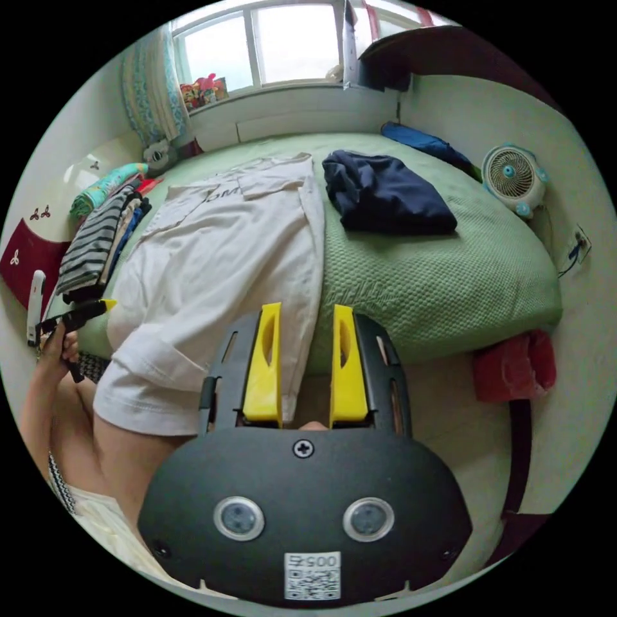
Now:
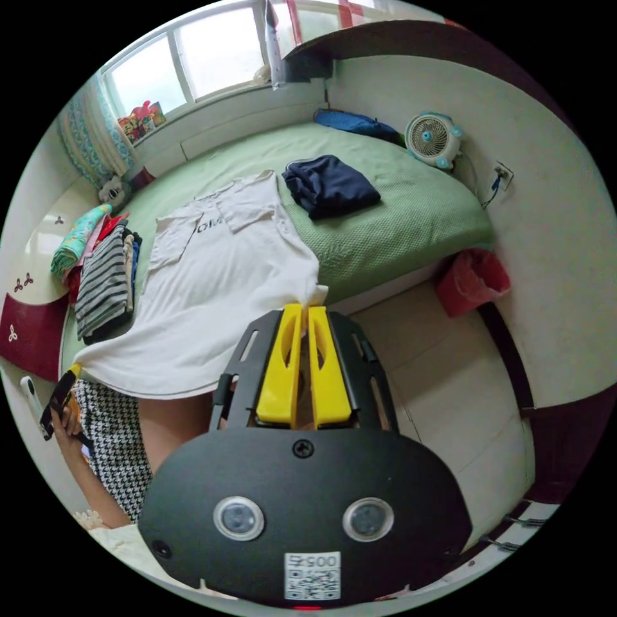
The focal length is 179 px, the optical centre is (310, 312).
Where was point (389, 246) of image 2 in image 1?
[458, 309]
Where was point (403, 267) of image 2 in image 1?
[465, 346]
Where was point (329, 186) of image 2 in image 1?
[385, 187]
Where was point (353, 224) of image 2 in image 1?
[411, 255]
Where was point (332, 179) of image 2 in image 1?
[391, 182]
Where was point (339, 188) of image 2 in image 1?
[399, 194]
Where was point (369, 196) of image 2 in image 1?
[441, 219]
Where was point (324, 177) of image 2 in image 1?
[380, 177]
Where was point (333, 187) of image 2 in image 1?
[391, 191]
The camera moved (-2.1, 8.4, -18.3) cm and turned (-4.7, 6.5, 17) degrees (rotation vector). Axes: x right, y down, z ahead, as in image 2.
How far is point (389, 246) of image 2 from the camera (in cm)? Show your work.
In image 1: (458, 309)
Lens distortion: too large to triangulate
Estimated depth ≈ 40.5 cm
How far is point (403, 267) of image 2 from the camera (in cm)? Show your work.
In image 1: (465, 346)
Lens distortion: too large to triangulate
Estimated depth ≈ 43.4 cm
